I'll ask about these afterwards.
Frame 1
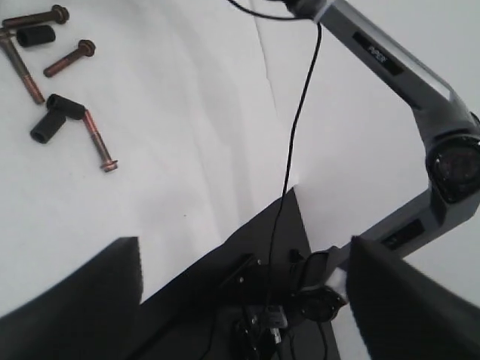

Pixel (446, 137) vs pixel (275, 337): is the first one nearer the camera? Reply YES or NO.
YES

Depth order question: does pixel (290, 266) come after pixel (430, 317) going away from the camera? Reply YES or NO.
YES

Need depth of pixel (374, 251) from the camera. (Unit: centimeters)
10.4 cm

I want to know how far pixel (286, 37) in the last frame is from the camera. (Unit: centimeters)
82.1 cm

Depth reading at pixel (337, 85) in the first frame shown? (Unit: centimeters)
79.0 cm

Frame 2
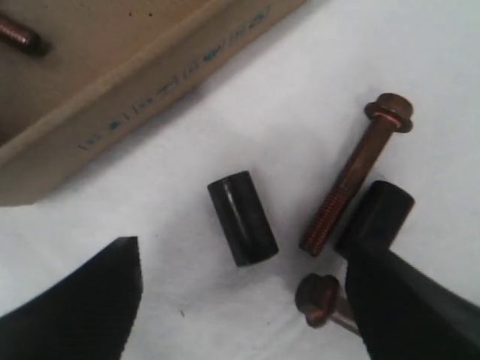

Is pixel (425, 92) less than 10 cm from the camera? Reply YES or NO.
NO

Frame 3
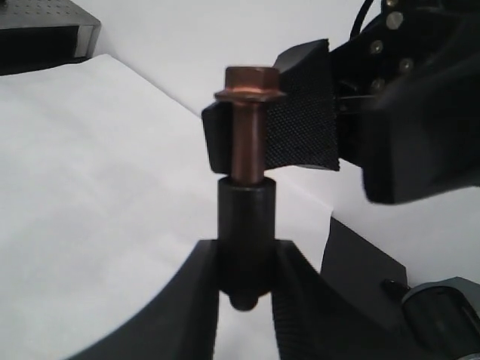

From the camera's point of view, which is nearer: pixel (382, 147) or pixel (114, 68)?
pixel (382, 147)

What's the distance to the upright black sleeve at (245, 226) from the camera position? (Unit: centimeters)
10.8 cm

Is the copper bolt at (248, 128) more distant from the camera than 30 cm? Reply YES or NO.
NO

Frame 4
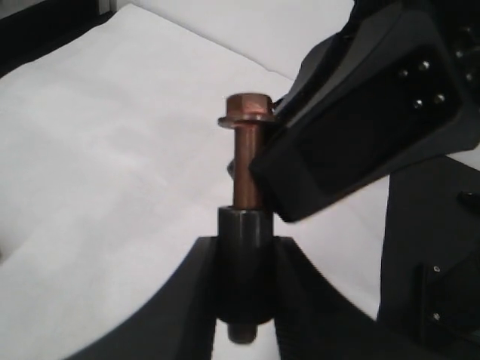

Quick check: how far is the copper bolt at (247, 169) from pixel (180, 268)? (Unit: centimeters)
3.5 cm

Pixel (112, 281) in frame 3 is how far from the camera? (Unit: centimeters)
42.2 cm

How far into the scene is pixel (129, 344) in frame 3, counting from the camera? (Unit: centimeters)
6.5 cm

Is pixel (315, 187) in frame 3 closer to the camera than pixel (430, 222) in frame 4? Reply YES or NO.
NO

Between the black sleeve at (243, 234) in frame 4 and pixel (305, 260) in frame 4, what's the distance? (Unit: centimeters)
1.9 cm

